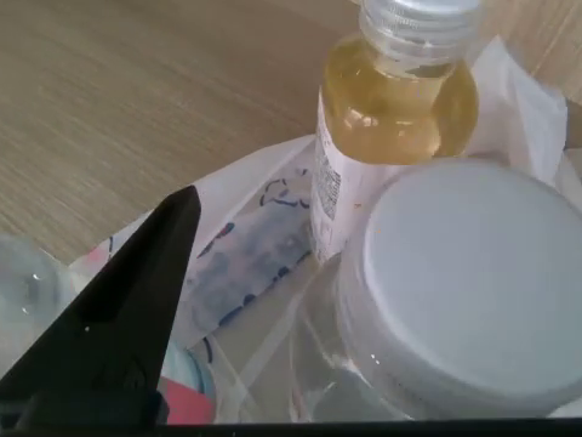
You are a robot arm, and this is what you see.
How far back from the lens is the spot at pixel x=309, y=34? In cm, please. 36.9 cm
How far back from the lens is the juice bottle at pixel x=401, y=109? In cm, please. 13.9 cm
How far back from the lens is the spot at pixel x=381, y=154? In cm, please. 14.7 cm
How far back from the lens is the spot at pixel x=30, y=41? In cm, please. 36.2 cm
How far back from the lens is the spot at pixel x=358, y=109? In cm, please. 14.3 cm
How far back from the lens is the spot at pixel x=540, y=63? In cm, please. 32.6 cm
